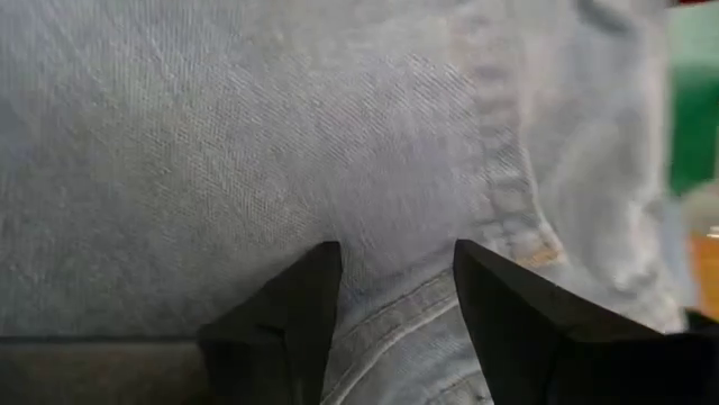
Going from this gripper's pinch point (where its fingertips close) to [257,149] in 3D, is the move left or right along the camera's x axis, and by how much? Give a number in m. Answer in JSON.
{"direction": "left", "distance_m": 0.040}

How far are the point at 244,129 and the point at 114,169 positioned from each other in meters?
0.035

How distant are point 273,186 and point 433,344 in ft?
0.232

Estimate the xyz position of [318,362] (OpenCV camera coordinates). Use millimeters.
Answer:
(-10, 39, 89)

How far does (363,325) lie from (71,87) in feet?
0.338

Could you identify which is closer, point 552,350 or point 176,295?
point 552,350

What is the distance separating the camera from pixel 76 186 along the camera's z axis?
0.302ft

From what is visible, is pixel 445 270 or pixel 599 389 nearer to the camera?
pixel 599 389

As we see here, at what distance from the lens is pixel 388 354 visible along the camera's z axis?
0.115 metres

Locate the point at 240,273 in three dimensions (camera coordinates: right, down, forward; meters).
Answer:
(-0.034, 0.020, 0.105)

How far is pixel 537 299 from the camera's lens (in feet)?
0.237

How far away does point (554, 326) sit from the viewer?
62 millimetres

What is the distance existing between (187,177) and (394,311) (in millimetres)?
74

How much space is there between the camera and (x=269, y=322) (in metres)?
0.062

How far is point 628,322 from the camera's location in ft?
0.211

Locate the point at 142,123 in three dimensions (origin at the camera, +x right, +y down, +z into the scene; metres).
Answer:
(-0.057, -0.021, 0.095)

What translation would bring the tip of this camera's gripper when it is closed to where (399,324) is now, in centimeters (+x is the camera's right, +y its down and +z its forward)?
(0.2, 2.0, 0.7)

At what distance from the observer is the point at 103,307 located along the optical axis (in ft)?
0.314

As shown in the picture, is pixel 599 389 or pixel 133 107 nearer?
pixel 599 389

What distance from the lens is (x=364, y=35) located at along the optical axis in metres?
0.112

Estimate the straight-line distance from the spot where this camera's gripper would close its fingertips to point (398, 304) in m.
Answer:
0.016

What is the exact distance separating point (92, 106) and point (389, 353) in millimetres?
108

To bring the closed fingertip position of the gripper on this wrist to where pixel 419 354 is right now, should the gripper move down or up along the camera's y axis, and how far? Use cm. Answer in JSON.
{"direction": "down", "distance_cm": 3.0}

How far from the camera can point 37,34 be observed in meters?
0.088

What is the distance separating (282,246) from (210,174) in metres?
0.028
